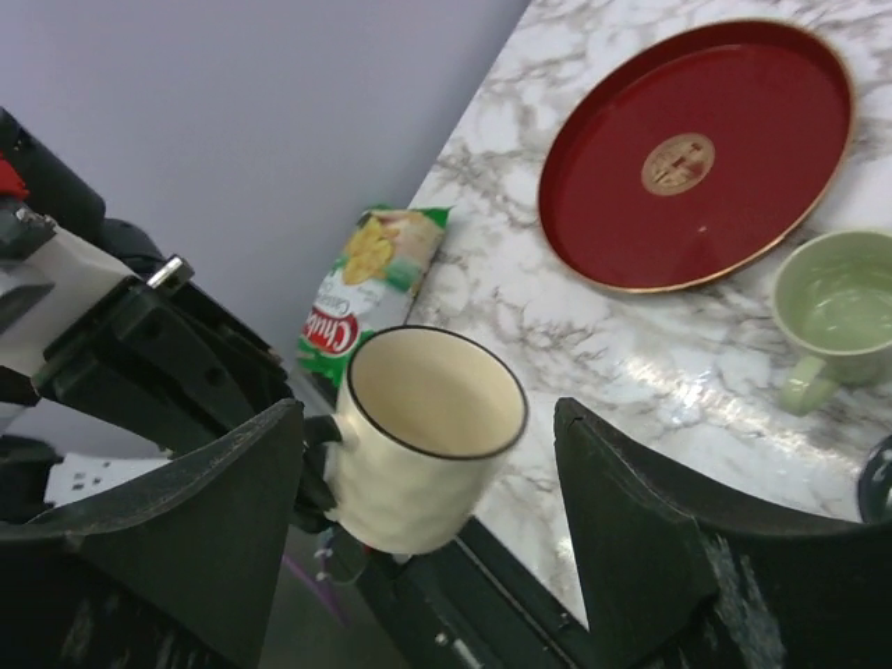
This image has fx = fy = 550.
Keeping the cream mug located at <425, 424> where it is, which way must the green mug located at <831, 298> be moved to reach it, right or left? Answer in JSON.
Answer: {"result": "left"}
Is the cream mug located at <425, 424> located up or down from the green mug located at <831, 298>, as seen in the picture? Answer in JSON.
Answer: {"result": "down"}
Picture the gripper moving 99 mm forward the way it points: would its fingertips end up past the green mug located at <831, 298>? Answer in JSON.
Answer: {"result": false}
